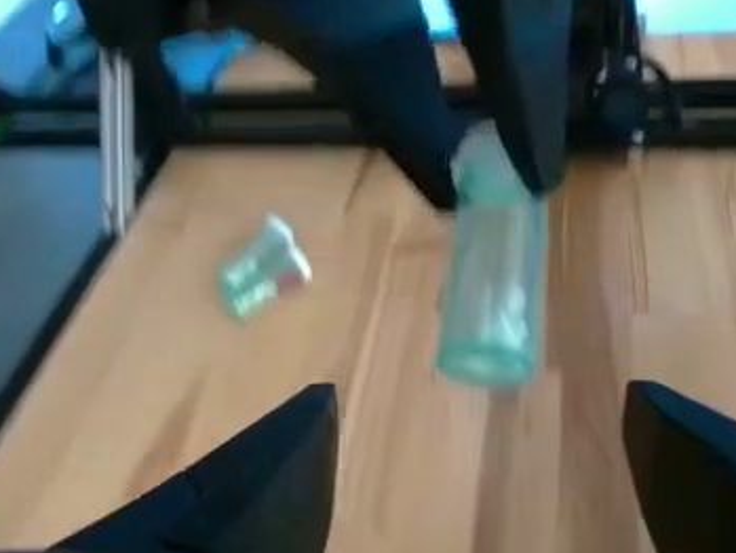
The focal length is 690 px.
[request] I'd like to know how much farther the spot at pixel [351, 193] is than the spot at pixel [526, 526] from where the camera is. Give it in cm.
[reply] 21.0
[request] What's the range from the camera to the spot at pixel [661, 150]? Give it in cm.
[reply] 53.4
[request] Give me the depth of the spot at pixel [313, 446]. Give it in cm.
[reply] 8.8
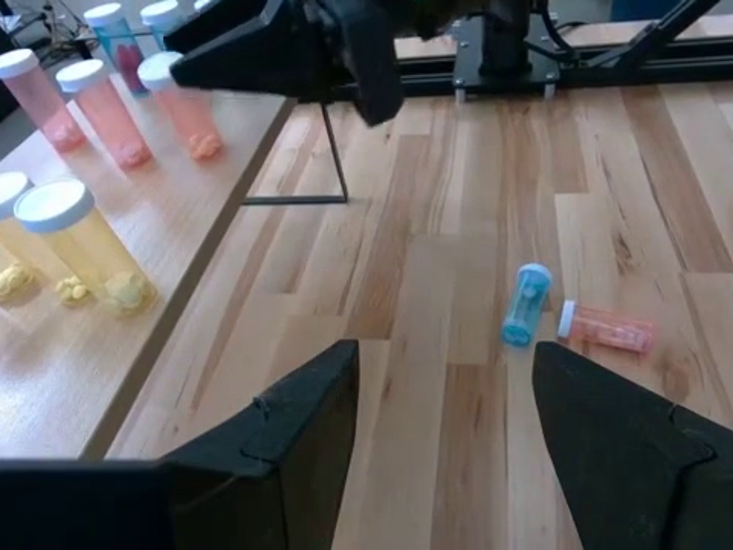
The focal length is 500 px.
[request] What's the range from the camera to the spot at pixel [148, 404]? Give it in cm.
[reply] 38.4
[request] Give me the depth of the spot at pixel [361, 358]. Give it in cm.
[reply] 37.4
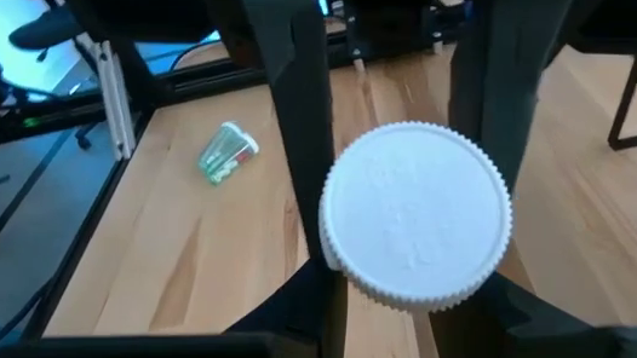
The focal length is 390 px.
[request] What's the range from the camera to the spot at pixel [70, 248]? Give it in cm.
[reply] 42.0
[request] Give me the depth of the spot at pixel [435, 249]. Give it in cm.
[reply] 6.4
